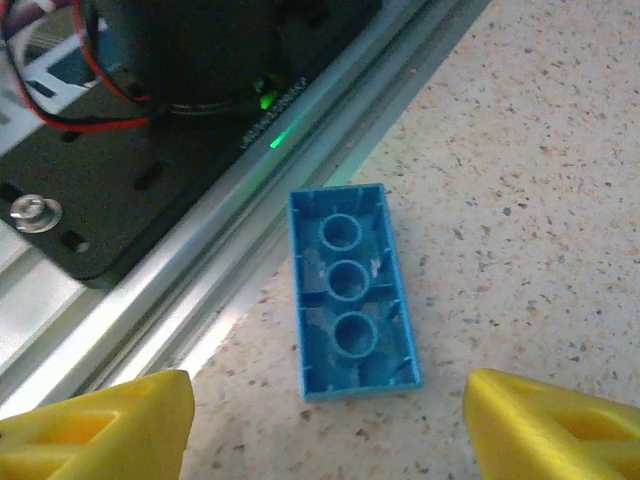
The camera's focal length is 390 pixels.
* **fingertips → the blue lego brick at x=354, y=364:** 2.1 centimetres.
